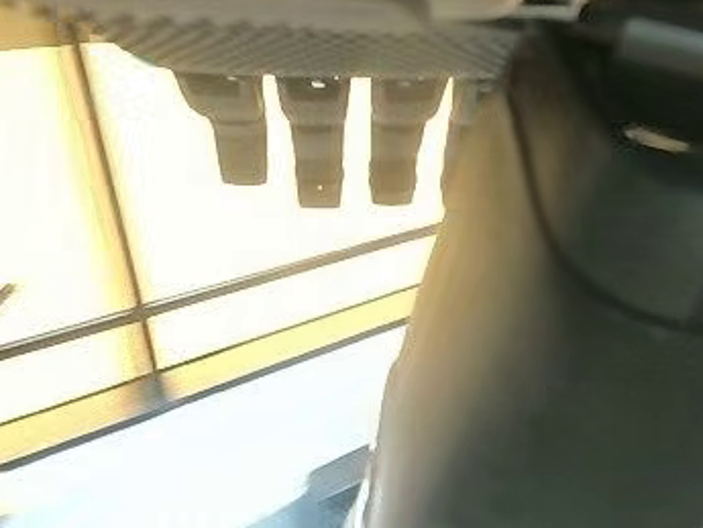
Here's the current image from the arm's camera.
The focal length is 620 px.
Seen from the camera, the spot at [461, 504] lies at a depth of eight centimetres.
The vector from the spot at [176, 43] to the spot at [473, 445] has a length of six centimetres.
How much farther the spot at [473, 445] is than the spot at [646, 178] from the camera: two centimetres.
The estimated depth of the spot at [176, 43] from the camera is seven centimetres.
